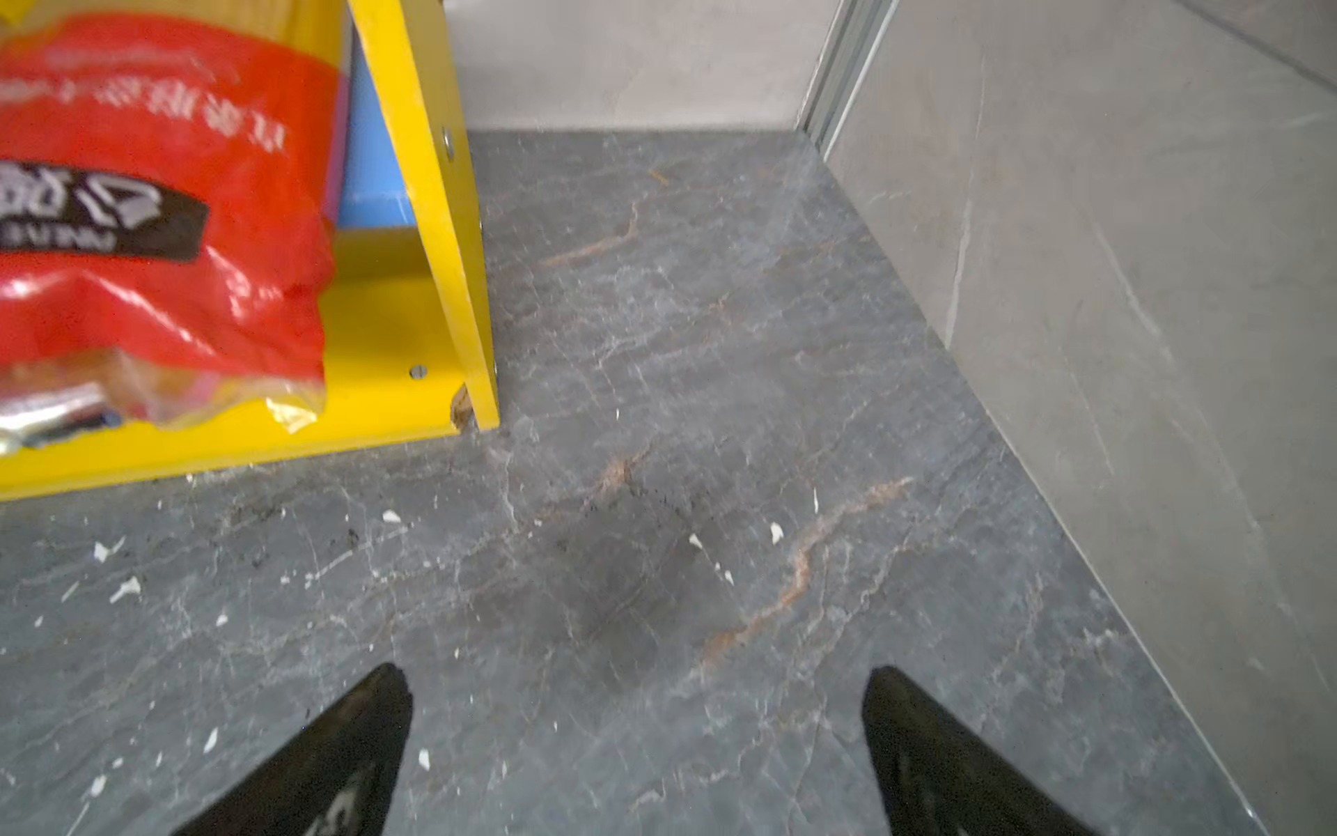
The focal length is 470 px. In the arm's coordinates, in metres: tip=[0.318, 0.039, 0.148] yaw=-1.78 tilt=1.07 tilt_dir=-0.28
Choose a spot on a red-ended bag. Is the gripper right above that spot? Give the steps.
Red-ended bag: pixel (174, 126)
Where the gripper would land: (597, 726)
Error right in the picture ≈ -0.113 m
Error up in the picture ≈ 0.105 m
Picture right, in the arm's axes = (cos(yaw), sin(yaw)) = (cos(-1.78), sin(-1.78)) = (-0.208, -0.978)
Picture up, in the arm's axes = (-sin(yaw), cos(yaw)) = (0.978, -0.208)
Move = error right × picture right + error up × picture up = -0.113 × (-0.208, -0.978) + 0.105 × (0.978, -0.208) = (0.126, 0.089) m
Target = tip + move = (0.318, 0.039) + (0.126, 0.089) = (0.444, 0.128) m
Distance to move = √(0.126² + 0.089²) = 0.154 m
Lined up (within 0.02 m)? 0.154 ≥ 0.02, so no
